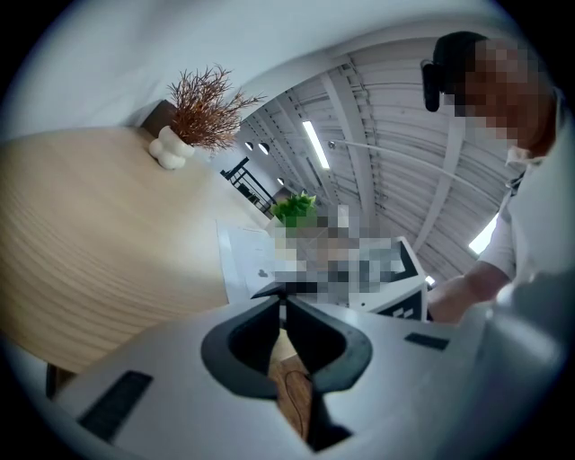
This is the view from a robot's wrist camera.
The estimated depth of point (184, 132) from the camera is 22.9cm.
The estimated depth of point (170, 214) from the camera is 18.8cm.
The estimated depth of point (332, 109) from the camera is 203.8cm.
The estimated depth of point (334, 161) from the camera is 343.1cm.
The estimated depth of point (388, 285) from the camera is 8.8cm.
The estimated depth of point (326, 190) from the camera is 475.3cm.
